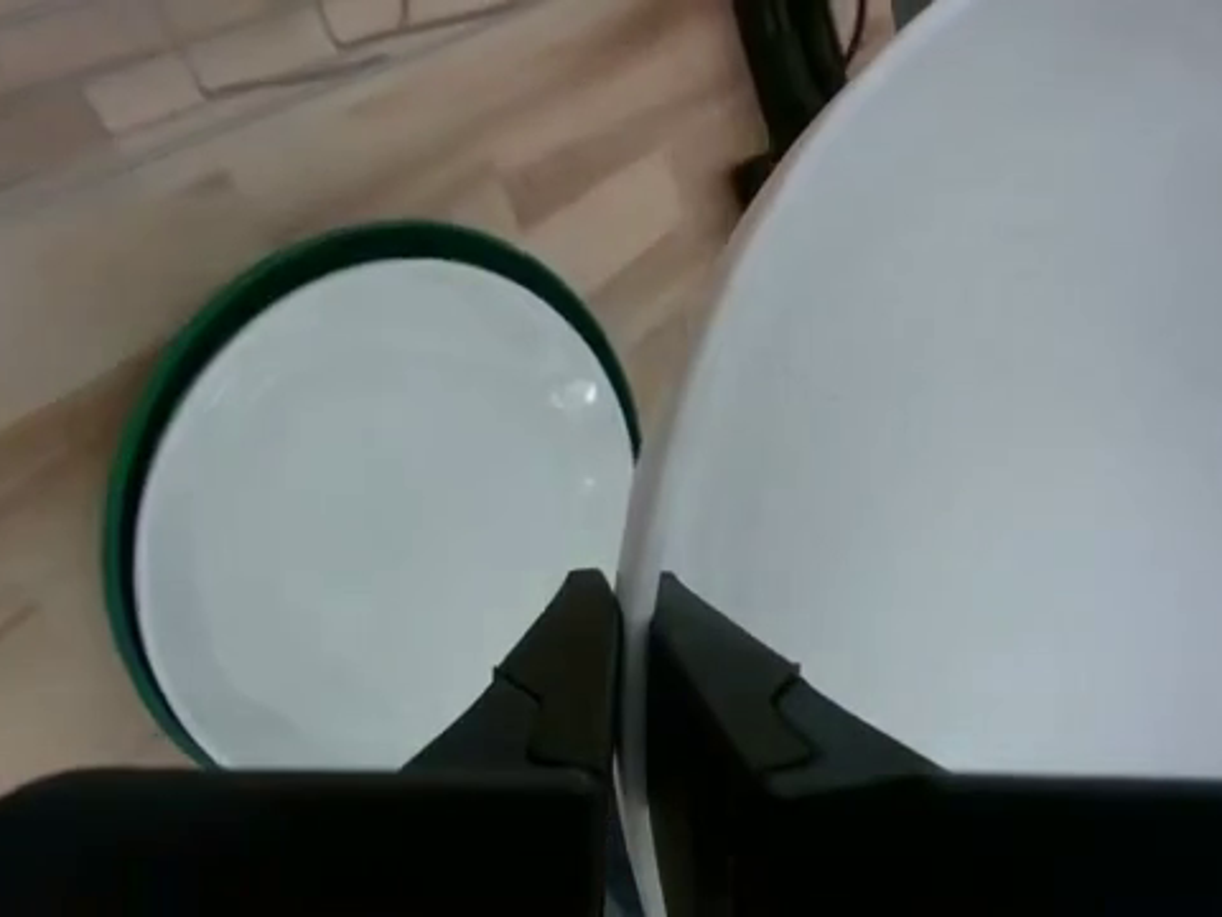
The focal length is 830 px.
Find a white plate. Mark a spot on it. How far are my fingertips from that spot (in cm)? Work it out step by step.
Where the fingertips would meet: at (608, 610), depth ~ 11.0 cm
White plate: at (390, 475), depth ~ 33.3 cm
Forward = object depth - fingertip depth = 33.3 - 11.0 = 22.3 cm
Right of the fingertips ~ -6.7 cm
Down from the fingertips ~ -1.6 cm
Distance = sqrt(forward**2 + right**2 + down**2) = sqrt(22.3**2 + (-6.7)**2 + (-1.6)**2) = 23.3 cm
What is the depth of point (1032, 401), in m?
0.133
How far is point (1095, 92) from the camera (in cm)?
11.7
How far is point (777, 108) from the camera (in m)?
0.515
